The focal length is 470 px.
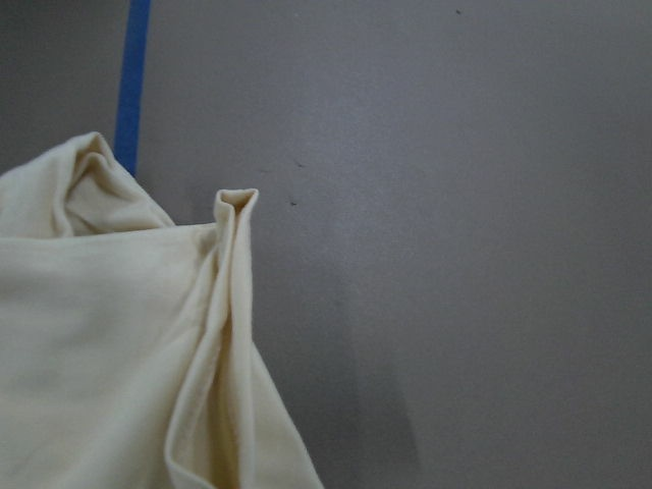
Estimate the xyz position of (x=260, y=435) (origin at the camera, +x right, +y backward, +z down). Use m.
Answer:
(-0.023, -0.159, 0.065)

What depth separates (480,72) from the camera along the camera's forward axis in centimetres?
27.7

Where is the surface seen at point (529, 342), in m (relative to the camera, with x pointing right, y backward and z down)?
(0.091, -0.213, 0.045)

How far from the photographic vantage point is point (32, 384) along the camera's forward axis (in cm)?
15.7

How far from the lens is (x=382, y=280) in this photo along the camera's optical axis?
8.30 inches

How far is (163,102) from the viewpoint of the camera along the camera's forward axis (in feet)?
0.74

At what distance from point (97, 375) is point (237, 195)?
87 millimetres

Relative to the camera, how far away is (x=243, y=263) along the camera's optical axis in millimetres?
181

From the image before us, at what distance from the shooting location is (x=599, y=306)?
0.23 m

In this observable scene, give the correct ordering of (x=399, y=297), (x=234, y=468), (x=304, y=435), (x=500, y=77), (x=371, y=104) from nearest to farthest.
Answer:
(x=234, y=468), (x=304, y=435), (x=399, y=297), (x=371, y=104), (x=500, y=77)

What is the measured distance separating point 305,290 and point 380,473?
7.7cm

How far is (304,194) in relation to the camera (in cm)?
22.1

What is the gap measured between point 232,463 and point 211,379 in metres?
0.03

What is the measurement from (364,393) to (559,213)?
14.3cm

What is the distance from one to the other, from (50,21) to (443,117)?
206 mm

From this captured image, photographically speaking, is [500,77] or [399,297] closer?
[399,297]

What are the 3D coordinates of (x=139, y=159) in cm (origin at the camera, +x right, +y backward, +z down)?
(-8.5, -21.2, -3.8)

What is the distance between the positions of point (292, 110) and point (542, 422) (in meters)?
0.18

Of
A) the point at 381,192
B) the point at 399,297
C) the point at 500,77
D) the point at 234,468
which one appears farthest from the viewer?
the point at 500,77

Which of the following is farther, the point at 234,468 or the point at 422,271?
the point at 422,271

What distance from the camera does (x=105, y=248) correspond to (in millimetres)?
172

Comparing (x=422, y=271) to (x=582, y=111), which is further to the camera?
(x=582, y=111)

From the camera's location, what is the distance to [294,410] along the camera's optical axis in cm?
18.2
